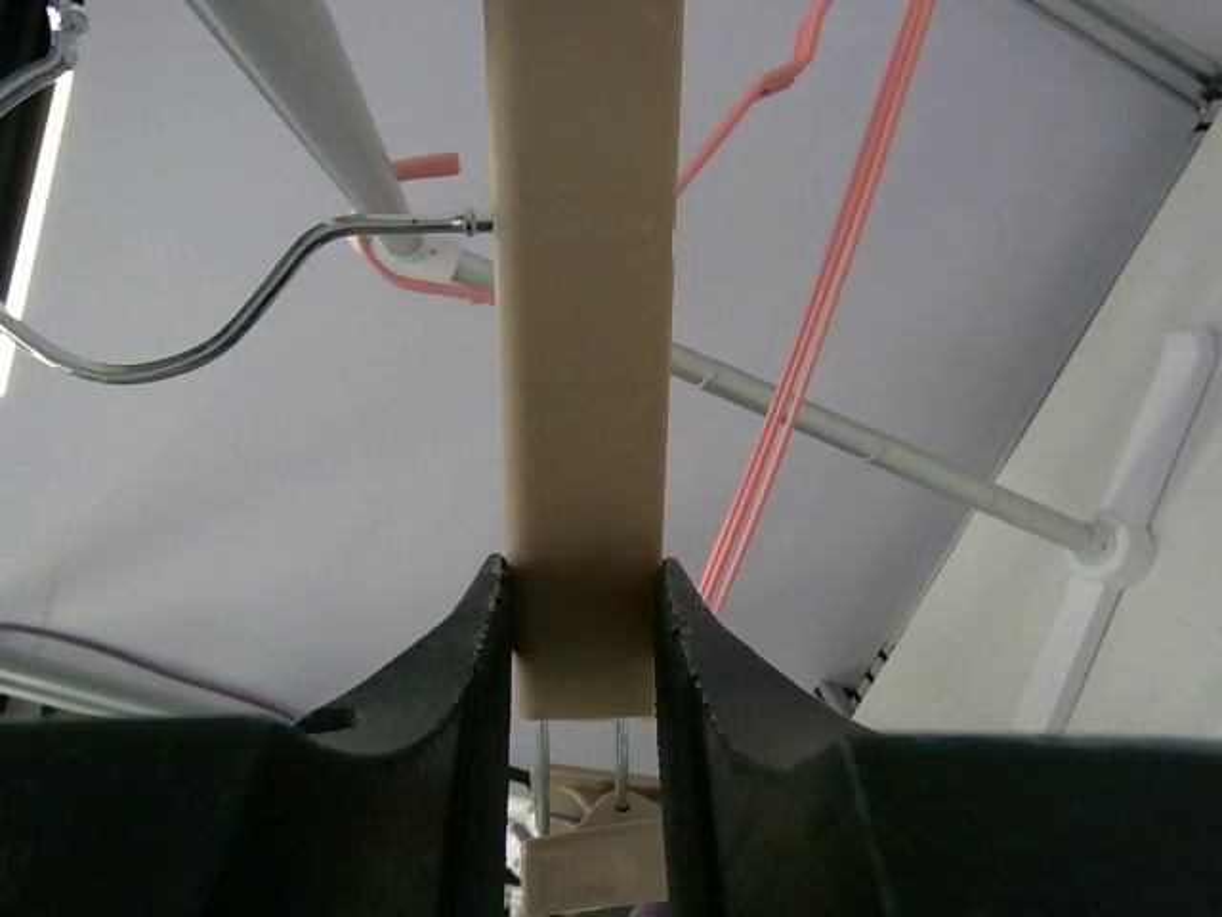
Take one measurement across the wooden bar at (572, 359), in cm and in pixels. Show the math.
Real span: about 2.8 cm
Opposite edges: (501, 359), (667, 359)
Apparent span = 667 - 501 = 166 px
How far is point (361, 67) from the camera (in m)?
0.63
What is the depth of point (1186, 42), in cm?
66.2
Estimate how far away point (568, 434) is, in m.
0.13
